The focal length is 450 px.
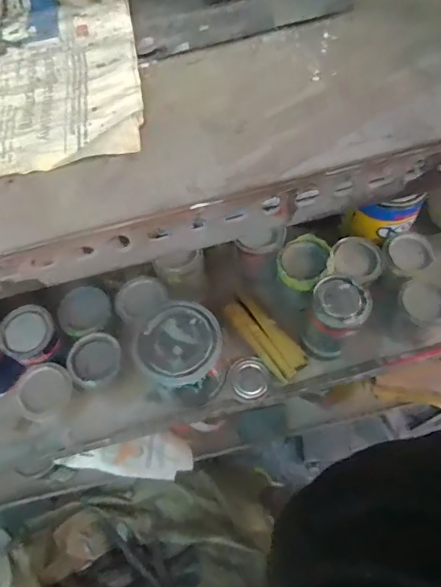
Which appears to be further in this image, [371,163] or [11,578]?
[11,578]

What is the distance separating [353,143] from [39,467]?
2.650ft

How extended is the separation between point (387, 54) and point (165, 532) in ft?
3.633

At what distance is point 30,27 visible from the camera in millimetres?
329

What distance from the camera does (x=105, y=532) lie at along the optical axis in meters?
1.111

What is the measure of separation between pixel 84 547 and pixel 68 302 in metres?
0.758

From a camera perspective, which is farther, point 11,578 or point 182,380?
point 11,578

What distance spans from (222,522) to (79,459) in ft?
1.672

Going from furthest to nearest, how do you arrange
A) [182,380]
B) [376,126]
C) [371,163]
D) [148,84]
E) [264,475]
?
[264,475] > [182,380] > [148,84] > [376,126] > [371,163]

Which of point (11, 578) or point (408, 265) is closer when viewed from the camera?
point (408, 265)

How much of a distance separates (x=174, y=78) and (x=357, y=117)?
0.121m

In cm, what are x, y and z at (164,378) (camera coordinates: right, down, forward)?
(-6.4, 9.7, 52.0)

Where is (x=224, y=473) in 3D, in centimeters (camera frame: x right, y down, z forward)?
(1.1, 49.3, 124.3)

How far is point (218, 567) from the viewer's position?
3.386 ft

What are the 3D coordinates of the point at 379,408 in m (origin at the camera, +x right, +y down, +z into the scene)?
(0.338, 0.245, 0.966)

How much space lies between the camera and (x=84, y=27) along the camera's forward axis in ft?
1.068

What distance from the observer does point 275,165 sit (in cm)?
24.5

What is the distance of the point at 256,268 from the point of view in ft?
2.152

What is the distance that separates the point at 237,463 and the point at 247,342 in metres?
0.791

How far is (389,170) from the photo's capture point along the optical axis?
0.229 metres

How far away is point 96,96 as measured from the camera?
0.955ft

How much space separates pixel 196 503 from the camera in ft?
3.758

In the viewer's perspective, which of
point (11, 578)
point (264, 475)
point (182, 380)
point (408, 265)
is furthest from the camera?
point (264, 475)
